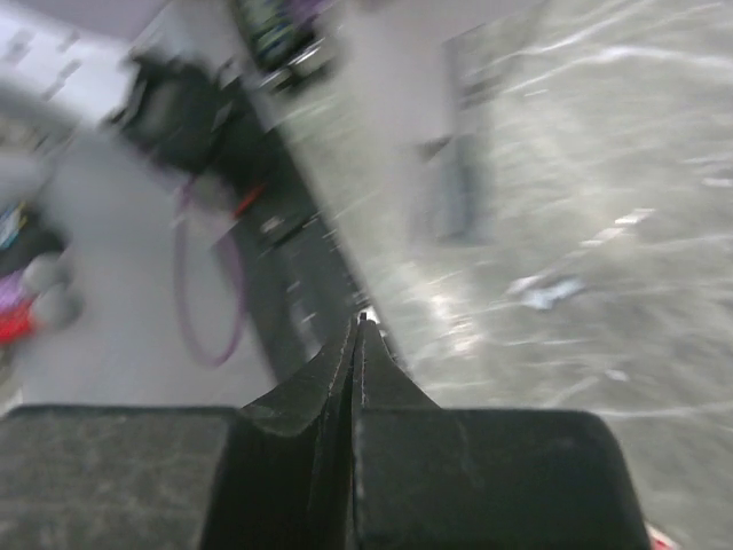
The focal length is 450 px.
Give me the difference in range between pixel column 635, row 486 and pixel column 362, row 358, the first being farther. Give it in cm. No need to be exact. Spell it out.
eighteen centimetres
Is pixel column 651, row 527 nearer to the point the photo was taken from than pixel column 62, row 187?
yes
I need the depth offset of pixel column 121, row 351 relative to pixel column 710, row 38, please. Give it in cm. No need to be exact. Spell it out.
twenty-one centimetres
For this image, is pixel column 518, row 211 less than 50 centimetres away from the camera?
yes
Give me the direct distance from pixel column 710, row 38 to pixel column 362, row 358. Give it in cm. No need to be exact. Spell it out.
thirty-six centimetres
